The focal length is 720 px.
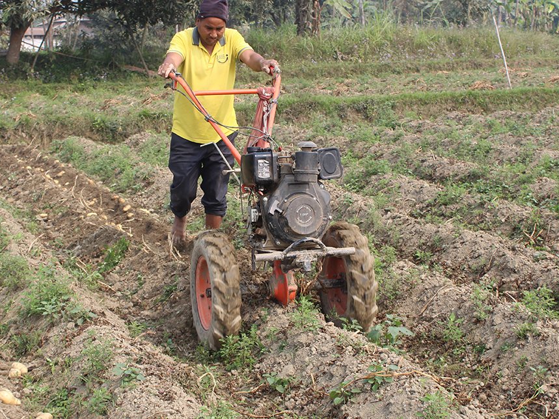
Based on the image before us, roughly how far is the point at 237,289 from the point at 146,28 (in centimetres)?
1589

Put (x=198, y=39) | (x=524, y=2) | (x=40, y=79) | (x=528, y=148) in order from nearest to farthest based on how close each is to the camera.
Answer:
1. (x=198, y=39)
2. (x=528, y=148)
3. (x=40, y=79)
4. (x=524, y=2)

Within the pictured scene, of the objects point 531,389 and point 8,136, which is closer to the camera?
point 531,389

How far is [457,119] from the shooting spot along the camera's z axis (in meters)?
11.8

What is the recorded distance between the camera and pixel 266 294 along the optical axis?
511 cm

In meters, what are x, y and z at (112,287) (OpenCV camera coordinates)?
(-1.35, 0.63, 5.82)

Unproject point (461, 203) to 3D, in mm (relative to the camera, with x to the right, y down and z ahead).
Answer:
(1794, -55, 7255)

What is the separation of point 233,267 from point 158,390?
935 millimetres

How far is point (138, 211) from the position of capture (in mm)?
7438

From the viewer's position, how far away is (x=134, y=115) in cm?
1222

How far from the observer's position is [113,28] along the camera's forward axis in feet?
62.0

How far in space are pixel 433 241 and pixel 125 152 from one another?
17.8ft

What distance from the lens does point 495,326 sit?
4.73 metres

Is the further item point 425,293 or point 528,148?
point 528,148

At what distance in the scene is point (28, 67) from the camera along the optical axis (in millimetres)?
17212

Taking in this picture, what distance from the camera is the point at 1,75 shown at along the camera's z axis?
1698 cm

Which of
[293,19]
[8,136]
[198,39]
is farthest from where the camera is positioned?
[293,19]

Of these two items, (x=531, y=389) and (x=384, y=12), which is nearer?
(x=531, y=389)

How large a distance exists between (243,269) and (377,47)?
15764mm

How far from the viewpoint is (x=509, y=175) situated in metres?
7.74

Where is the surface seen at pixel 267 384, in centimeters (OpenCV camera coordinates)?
(-7, 102, 419)

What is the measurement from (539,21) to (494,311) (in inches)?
1337

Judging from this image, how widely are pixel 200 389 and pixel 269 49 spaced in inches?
649
